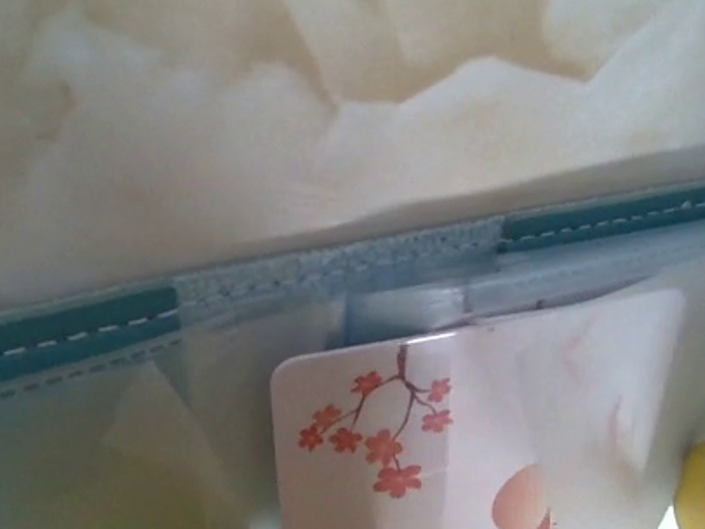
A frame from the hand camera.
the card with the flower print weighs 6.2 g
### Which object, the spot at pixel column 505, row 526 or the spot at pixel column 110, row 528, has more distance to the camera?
Probably the spot at pixel column 505, row 526.

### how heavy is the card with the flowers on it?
the card weighs 6.2 g.

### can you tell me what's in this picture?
a pale card with a reddish blossom branch printed on it sits at a clear plastic pouch with stitched teal trim, against a mottled beige and cream background.

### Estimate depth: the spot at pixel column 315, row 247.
About 79 mm.

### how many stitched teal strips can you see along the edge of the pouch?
two strips

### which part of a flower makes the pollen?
the anther, part of the stamen

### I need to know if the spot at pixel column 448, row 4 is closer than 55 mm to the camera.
no

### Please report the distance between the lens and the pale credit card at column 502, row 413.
I'd say 93 mm.

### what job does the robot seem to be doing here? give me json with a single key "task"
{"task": "possibly handling a flower-printed card at a clear pouch, either putting it in or taking it out"}

